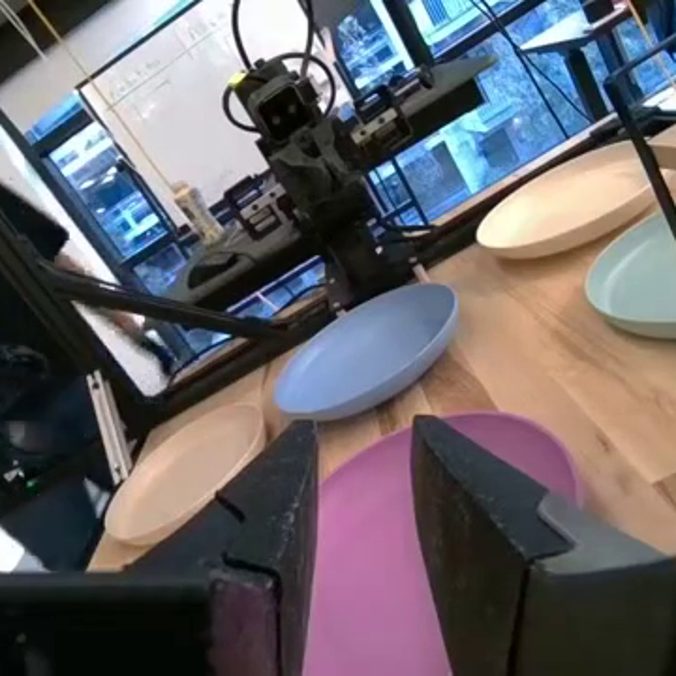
Which way is the purple plate at (372, 631), left or right of the gripper jaws?
=> right
Work out how far the purple plate at (372, 631) is from the camera's viewpoint. Spell it out.
=> thirty-two centimetres
Please tell me if, in the camera image, the end effector must shift up or down to be aimed at the purple plate at (372, 631).
=> down
